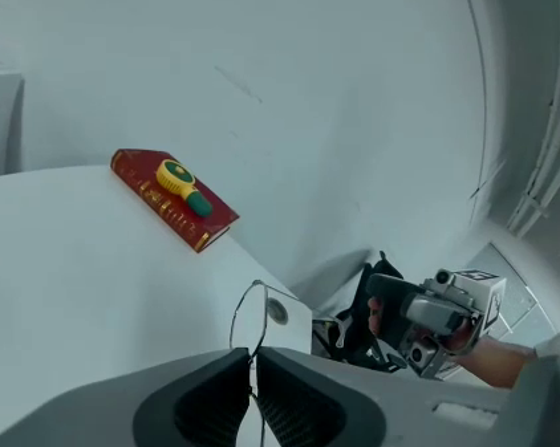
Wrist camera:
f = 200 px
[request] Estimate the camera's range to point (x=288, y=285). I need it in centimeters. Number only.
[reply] 127.5
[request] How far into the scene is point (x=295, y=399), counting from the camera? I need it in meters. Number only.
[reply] 0.064
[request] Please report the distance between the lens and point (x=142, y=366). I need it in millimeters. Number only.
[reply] 155
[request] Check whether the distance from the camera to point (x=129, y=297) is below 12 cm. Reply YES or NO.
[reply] NO
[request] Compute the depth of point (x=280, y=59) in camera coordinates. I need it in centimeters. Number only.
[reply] 48.3
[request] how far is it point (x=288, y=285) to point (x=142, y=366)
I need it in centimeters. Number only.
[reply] 116.7
